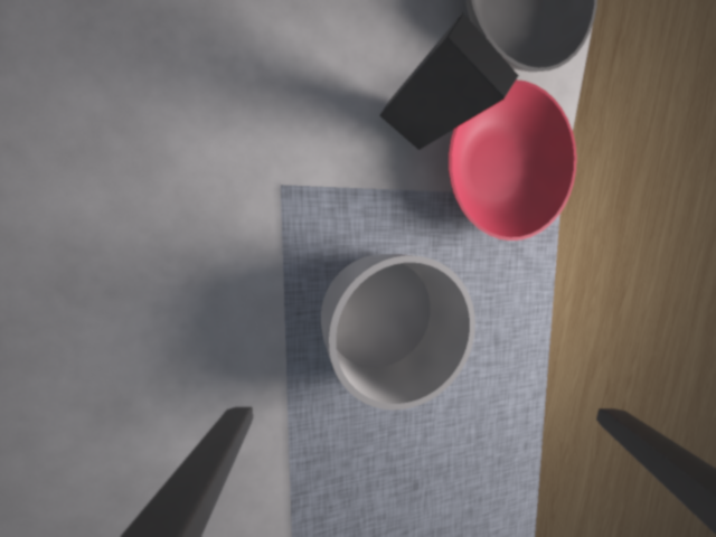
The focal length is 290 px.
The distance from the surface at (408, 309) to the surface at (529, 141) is 8 inches.
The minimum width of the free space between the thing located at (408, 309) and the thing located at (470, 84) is 4 inches.
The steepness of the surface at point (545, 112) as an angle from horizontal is 52 degrees.
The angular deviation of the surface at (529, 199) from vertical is 57 degrees.
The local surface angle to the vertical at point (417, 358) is 5 degrees.
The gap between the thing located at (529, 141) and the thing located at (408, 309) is 2 inches.
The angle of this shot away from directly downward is 17 degrees.
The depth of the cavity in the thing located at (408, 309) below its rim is 2 inches.
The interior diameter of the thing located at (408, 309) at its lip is 4 inches.
